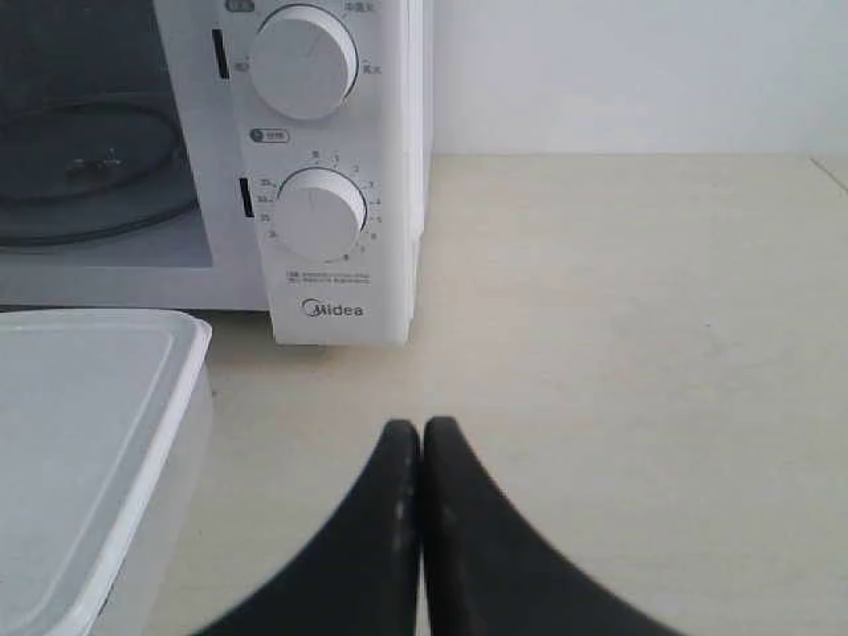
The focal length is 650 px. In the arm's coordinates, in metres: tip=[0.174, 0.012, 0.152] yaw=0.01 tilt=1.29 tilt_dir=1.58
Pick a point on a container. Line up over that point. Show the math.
Container: pixel (81, 437)
Going straight down, the gripper lands: below the picture
Offset right in the picture ≈ -0.144 m
Offset up in the picture ≈ 0.114 m
Picture right, in the arm's axes = (cos(yaw), sin(yaw)) = (cos(0.01), sin(0.01)) = (1.000, 0.010)
Picture up, in the arm's axes = (-sin(yaw), cos(yaw)) = (-0.010, 1.000)
Move = offset right × picture right + offset up × picture up = -0.144 × (1.000, 0.010) + 0.114 × (-0.010, 1.000) = (-0.145, 0.113) m
New position = tip + move = (0.174, 0.012) + (-0.145, 0.113) = (0.029, 0.125) m
Distance to move = √((-0.145)² + 0.113²) = 0.184 m
Lined up already (within 0.02 m)? 0.184 ≥ 0.02, so no
